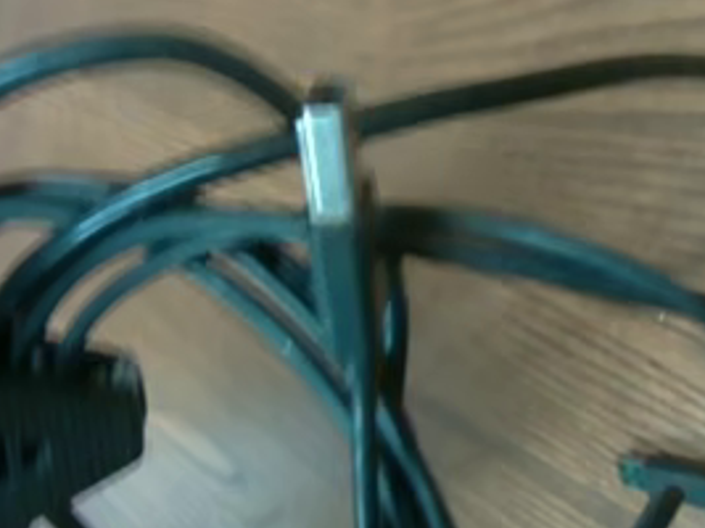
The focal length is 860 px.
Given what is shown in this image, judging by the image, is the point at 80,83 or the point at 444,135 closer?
the point at 444,135

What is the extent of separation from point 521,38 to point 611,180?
7.5 cm

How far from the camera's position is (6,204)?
14.3 centimetres

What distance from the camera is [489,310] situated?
34.2cm

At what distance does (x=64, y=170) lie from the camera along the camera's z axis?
65.2 cm

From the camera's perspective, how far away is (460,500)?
0.35 meters

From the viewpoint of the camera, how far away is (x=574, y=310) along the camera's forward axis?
310mm

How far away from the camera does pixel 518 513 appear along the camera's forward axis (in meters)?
0.32

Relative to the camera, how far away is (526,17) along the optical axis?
1.107 ft

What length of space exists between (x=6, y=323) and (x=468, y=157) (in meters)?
0.24

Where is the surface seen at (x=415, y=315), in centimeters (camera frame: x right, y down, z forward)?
(2.9, 2.2, 37.3)

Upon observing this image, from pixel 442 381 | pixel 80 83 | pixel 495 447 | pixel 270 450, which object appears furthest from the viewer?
pixel 80 83

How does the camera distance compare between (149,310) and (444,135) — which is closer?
(444,135)

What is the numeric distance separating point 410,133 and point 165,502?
0.907 feet

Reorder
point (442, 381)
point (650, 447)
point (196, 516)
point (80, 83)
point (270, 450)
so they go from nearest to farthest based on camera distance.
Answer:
point (650, 447) < point (442, 381) < point (270, 450) < point (196, 516) < point (80, 83)

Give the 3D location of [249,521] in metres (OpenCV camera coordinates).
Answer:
(-0.051, 0.134, 0.457)

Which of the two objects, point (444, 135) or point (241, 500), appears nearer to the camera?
point (444, 135)

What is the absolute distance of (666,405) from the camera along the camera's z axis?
27.8 cm

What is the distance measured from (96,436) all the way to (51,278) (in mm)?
30

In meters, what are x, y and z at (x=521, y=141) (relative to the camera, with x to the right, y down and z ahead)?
(0.068, -0.049, 0.335)

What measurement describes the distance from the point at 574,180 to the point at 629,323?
59mm

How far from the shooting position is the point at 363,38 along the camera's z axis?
0.41 meters

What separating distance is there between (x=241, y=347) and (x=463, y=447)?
0.541ft
